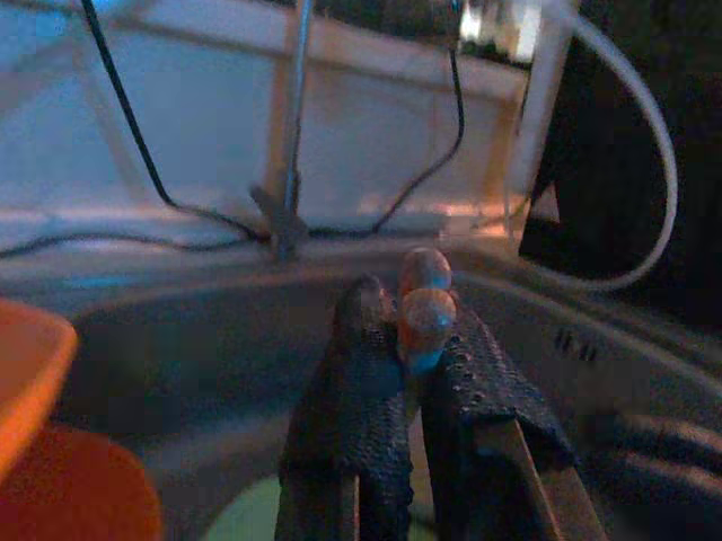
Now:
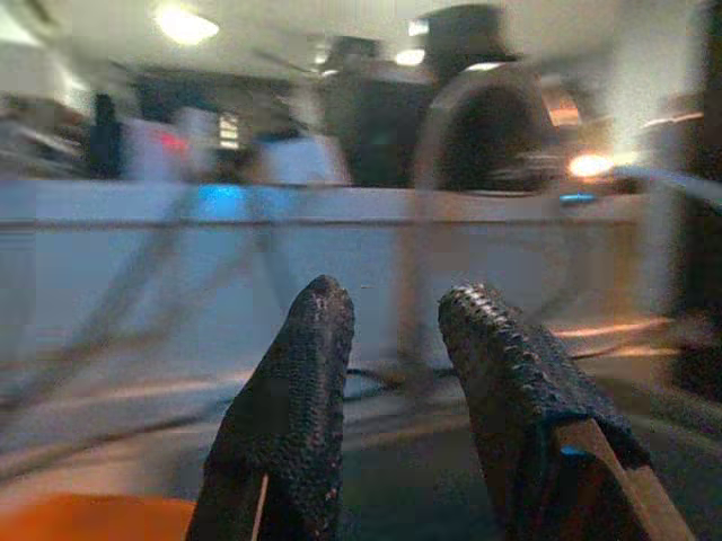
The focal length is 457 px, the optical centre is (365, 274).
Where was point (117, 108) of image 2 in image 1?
out of view
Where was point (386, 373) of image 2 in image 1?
[248, 222]
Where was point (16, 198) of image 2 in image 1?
out of view
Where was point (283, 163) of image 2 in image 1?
out of view
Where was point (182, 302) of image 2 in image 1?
out of view
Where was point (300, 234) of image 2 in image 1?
[145, 43]
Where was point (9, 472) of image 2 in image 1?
out of view
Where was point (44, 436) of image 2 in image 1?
out of view
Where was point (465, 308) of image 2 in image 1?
on the gripper
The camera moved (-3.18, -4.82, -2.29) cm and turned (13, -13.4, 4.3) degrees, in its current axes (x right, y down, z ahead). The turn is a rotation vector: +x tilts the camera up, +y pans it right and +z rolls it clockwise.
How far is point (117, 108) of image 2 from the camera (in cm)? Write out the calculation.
Same point in image 1: out of view, so can't triangulate
Depth ≈ 44.8 cm
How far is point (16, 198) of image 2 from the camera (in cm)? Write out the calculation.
Same point in image 1: out of view, so can't triangulate
Depth ≈ 36.4 cm
